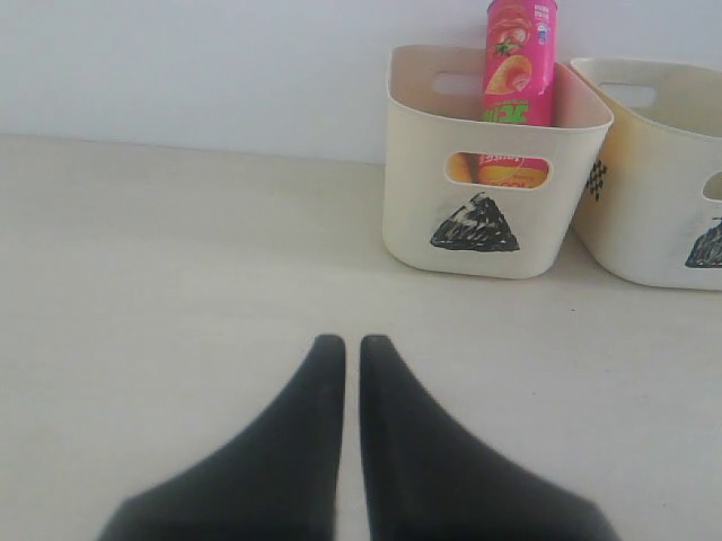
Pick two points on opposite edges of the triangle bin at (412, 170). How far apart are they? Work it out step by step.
True size ~ 15.9 cm
Edges: (386, 153), (589, 174)
Size in the image = sqrt((589 - 386)**2 + (174 - 153)**2) = 204 px
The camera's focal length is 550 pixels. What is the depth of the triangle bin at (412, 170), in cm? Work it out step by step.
Distance from the camera = focal length * true size / size in the image = 550 * 15.9 / 204 = 42.9 cm
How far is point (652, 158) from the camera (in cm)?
43.1
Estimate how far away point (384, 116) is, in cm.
65.2
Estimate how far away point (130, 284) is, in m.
0.44
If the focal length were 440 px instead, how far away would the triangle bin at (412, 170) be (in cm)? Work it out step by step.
Distance from the camera = focal length * true size / size in the image = 440 * 15.9 / 204 = 34.3 cm
